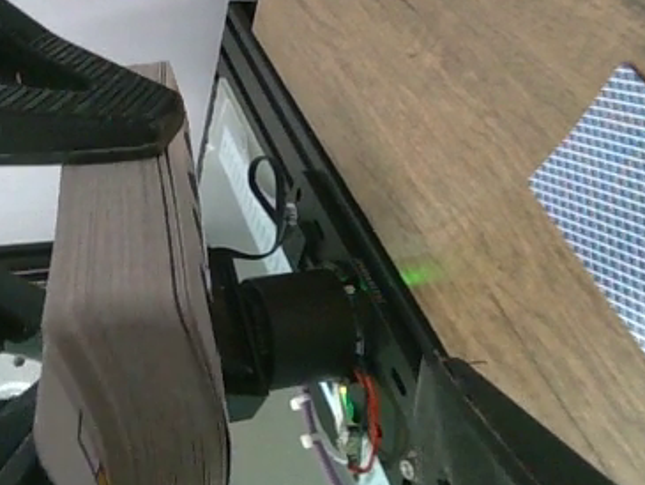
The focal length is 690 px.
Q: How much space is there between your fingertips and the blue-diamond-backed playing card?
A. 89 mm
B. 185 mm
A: B. 185 mm
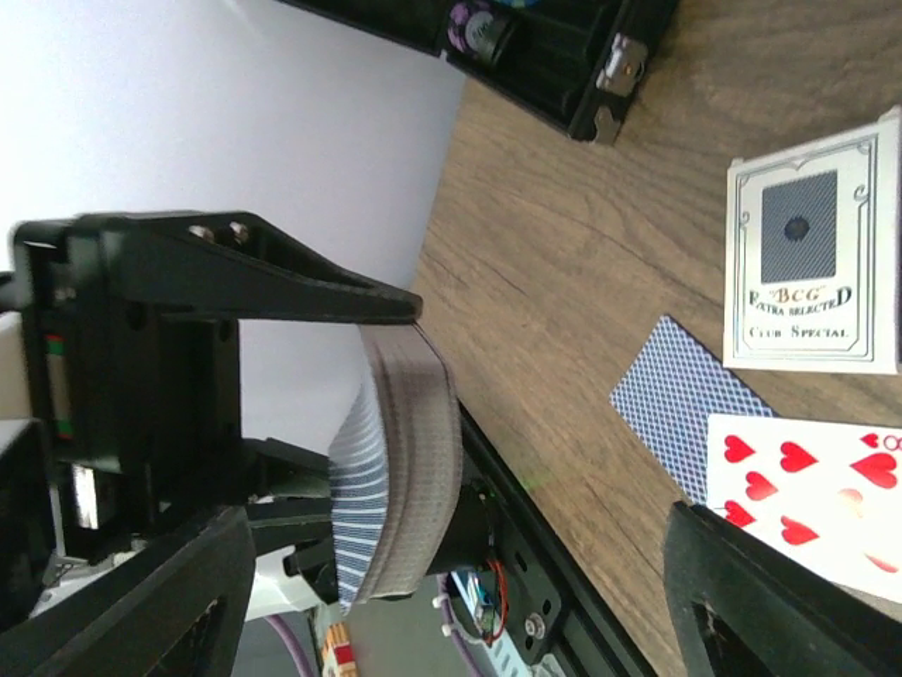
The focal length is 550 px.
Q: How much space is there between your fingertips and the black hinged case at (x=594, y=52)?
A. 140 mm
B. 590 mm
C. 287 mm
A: C. 287 mm
